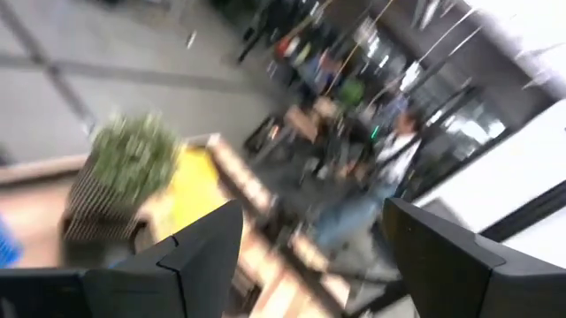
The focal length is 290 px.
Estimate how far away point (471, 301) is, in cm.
6.3
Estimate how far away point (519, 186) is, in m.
2.391
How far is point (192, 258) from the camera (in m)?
0.064
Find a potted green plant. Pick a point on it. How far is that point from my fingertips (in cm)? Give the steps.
Where the fingertips would meet: pixel (312, 212), depth ≈ 11.0 cm
Potted green plant: pixel (126, 171), depth ≈ 48.6 cm
Ahead = object depth - fingertip depth = 48.6 - 11.0 = 37.6 cm
Right of the fingertips ≈ -28.1 cm
Down from the fingertips ≈ -0.2 cm
Total distance = sqrt(ahead^2 + right^2 + down^2) = sqrt(37.6^2 + (-28.1)^2 + (-0.2)^2) = 46.9 cm
